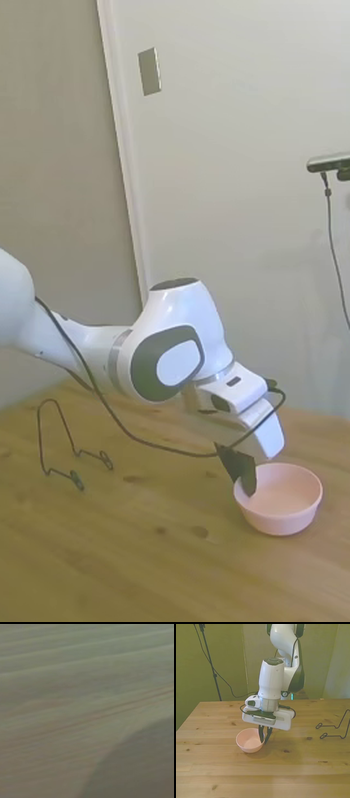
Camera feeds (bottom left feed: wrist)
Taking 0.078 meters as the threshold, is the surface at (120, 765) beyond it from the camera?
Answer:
yes
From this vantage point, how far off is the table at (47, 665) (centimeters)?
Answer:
Estimated at 18.1 centimeters.
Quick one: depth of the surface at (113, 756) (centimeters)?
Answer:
Around 17.4 centimeters.
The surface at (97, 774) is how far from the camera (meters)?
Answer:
Depth: 0.172 meters.
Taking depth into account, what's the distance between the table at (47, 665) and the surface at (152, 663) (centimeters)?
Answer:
It comes to 4.5 centimeters.
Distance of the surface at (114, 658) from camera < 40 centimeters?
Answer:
yes
